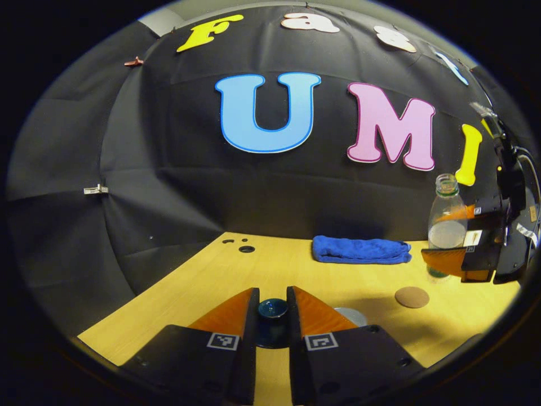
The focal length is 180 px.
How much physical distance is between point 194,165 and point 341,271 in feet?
2.013

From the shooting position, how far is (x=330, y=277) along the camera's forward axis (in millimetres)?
411

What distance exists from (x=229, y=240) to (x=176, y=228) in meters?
0.239

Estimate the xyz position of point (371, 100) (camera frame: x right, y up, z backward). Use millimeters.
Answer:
(316, 368, -416)

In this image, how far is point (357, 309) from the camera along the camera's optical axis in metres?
0.272

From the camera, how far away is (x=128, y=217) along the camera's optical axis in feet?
1.792

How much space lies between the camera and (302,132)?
0.499 m

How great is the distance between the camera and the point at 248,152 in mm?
549

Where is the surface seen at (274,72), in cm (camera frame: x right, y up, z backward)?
(1.6, 48.7, -44.5)

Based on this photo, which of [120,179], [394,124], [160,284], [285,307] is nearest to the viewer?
[285,307]

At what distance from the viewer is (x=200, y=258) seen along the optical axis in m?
0.492

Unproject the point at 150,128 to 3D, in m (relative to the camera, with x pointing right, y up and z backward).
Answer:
(-0.479, 0.346, -0.550)

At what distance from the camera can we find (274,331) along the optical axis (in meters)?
0.087

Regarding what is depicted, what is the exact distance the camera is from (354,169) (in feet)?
1.680

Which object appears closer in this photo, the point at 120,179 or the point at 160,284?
the point at 160,284

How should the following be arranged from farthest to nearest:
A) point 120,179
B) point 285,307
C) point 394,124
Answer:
point 120,179 > point 394,124 > point 285,307

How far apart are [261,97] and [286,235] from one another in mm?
553

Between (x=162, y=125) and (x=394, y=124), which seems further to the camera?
(x=162, y=125)

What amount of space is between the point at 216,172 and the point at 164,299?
473 mm

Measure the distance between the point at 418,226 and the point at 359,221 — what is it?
11.12 inches

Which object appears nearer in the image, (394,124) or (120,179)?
(394,124)

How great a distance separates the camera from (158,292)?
0.294 meters

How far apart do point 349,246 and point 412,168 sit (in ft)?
1.244
